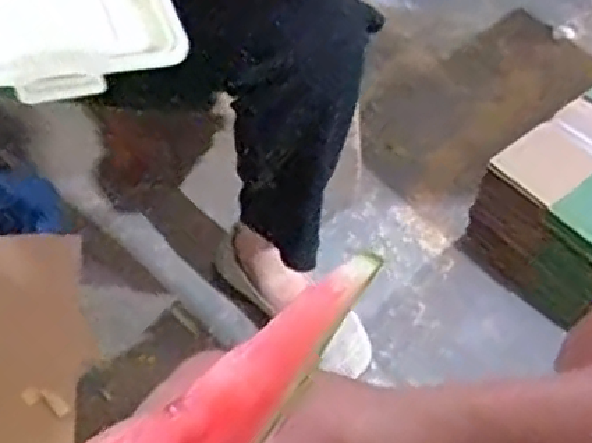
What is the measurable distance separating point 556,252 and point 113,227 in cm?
53.8

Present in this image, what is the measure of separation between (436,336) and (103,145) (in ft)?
1.542

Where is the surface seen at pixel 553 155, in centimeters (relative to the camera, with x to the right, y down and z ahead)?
(30.8, -7.9, 100.6)

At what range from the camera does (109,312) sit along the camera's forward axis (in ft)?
3.289

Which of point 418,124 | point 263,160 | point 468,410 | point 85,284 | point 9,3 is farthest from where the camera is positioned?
point 418,124

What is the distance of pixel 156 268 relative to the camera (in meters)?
1.039

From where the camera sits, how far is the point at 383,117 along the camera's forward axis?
4.032 feet

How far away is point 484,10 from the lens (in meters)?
1.424

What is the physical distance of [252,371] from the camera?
0.191 metres

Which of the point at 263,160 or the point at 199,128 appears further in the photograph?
the point at 199,128

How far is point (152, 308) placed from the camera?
3.320 feet

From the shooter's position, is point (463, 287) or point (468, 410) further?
point (463, 287)

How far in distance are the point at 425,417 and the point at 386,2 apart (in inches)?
45.53

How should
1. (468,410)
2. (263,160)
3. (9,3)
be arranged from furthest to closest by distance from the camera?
(263,160), (9,3), (468,410)

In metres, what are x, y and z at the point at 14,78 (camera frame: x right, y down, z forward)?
(-0.146, -0.074, 0.437)

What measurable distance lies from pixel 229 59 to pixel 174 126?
8.90 inches

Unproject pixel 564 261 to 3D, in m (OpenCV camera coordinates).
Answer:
(0.321, 0.048, 1.002)

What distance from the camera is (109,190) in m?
1.073

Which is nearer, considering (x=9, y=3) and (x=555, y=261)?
(x=9, y=3)

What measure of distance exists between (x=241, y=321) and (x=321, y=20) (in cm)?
42.3

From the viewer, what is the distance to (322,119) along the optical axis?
0.802 m

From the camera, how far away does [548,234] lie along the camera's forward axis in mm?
996

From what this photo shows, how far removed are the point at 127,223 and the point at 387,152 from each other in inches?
15.19
